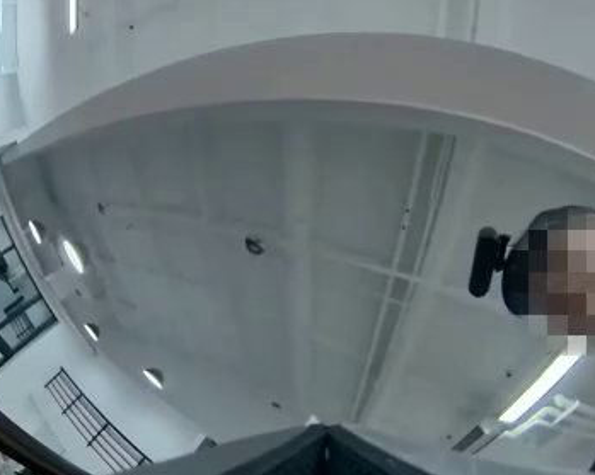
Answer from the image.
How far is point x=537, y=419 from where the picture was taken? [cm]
Estimated at 151.9 cm.
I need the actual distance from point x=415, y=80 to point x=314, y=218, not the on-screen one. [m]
About 2.034 m.
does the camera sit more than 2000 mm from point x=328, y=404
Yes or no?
Yes
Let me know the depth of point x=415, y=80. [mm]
710 mm.
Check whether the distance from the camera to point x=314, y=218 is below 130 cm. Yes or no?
No
